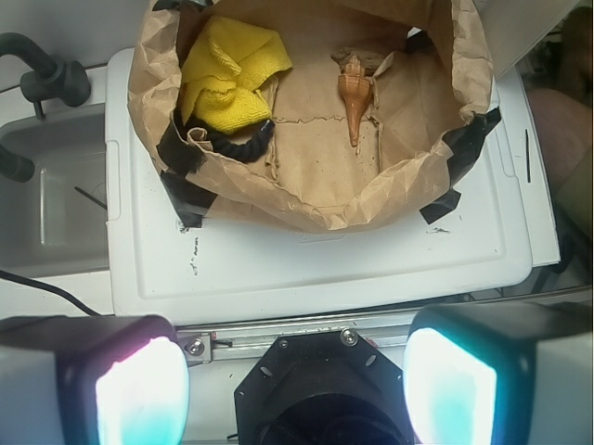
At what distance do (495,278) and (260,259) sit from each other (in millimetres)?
231

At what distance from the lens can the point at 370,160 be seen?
0.990ft

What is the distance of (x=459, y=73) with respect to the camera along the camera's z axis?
0.645ft

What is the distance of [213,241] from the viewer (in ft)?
0.989

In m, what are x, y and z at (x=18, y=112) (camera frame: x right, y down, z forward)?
(-0.354, -0.154, 0.374)

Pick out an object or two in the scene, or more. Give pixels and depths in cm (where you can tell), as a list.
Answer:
- yellow cloth [228,69]: 26.3 cm
- shell [355,92]: 28.7 cm
- brown paper bag tray [324,209]
- dark blue rope [251,150]
- white lid [324,268]: 29.5 cm
- grey sink basin [50,199]: 39.8 cm

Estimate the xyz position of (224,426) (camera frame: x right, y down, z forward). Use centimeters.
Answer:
(-5.6, 19.4, 28.7)

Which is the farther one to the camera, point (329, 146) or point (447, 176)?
point (329, 146)

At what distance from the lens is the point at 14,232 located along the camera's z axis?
37.4 centimetres

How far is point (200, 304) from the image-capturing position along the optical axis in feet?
0.968

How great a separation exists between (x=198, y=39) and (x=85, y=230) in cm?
29.1

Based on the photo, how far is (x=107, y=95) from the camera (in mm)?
335

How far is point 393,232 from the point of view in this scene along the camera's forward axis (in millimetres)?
297

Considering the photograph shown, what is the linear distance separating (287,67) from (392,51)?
0.108m

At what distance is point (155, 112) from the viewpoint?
18.7cm

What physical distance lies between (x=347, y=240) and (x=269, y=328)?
113mm

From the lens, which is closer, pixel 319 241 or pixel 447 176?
pixel 447 176
